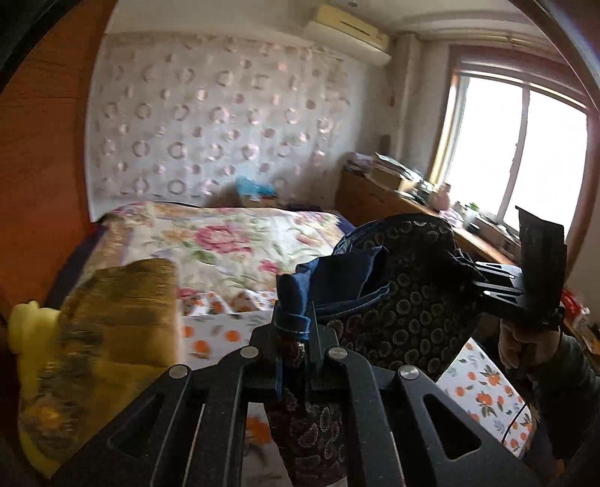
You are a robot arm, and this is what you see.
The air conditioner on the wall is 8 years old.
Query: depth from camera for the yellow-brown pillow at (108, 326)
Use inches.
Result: About 7.6 inches
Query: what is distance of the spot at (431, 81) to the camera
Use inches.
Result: About 56.1 inches
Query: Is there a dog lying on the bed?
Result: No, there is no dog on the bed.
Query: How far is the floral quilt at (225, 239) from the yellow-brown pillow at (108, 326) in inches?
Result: About 30.0 inches
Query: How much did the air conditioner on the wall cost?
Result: I can't tell what the air conditioner cost from this photo.
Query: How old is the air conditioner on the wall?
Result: The air conditioner is 8 years old.
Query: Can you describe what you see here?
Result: I see a bedroom with a flowery bed, a bright window, a cluttered wooden surface and a wall-mounted air conditioner, while my gripper is at a dark blue cloth and someone's hand holds another gripper device on the right.
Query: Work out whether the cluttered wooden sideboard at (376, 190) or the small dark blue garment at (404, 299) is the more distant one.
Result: The cluttered wooden sideboard
